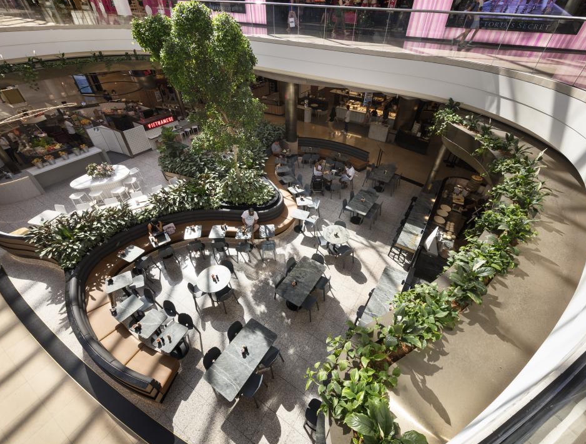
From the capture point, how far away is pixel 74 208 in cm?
1112

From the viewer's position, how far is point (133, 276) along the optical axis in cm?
779

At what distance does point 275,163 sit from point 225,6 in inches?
251

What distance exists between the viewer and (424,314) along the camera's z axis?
3659 mm

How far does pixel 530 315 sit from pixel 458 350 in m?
1.23

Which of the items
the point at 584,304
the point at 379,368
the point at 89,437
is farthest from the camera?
the point at 89,437

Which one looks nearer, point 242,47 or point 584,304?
point 584,304

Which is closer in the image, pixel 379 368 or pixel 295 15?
pixel 379 368

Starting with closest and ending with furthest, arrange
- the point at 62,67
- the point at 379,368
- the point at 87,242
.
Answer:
1. the point at 379,368
2. the point at 87,242
3. the point at 62,67

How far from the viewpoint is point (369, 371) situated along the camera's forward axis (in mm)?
3348

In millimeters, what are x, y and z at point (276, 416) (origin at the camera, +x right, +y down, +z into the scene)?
(-305, 3883, 5585)

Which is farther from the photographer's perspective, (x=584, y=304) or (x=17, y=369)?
(x=17, y=369)

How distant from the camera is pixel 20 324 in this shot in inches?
286

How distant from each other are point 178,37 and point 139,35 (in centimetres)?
121

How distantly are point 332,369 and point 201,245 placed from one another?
21.3 feet

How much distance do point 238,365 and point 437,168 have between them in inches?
402

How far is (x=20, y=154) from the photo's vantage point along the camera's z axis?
12.3 meters

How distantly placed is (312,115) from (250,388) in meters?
16.0

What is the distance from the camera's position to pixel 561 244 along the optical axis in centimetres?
454

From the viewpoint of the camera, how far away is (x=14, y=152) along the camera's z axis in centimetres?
1234

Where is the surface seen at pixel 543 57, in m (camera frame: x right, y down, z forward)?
(6.13, -4.01, 6.23)

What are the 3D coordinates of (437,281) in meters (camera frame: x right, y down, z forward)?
(2.26, 0.92, 4.14)

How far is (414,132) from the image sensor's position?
1475 centimetres
